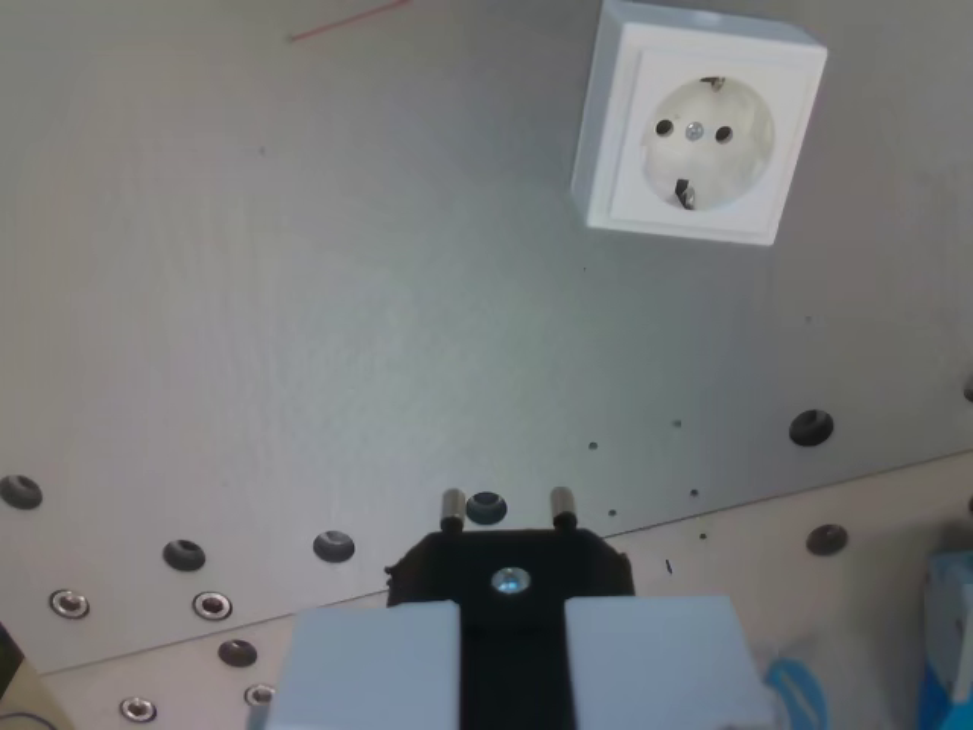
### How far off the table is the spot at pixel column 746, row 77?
It's 5.1 centimeters up.

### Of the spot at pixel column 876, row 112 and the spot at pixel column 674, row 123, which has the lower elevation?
The spot at pixel column 876, row 112 is lower.

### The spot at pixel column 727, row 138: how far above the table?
Its height is 3.4 centimeters.

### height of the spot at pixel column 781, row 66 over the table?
Its height is 4.9 centimeters.

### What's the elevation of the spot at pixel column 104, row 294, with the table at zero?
Its height is 0.0 centimeters.

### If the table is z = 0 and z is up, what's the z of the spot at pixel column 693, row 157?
Its height is 3.4 centimeters.

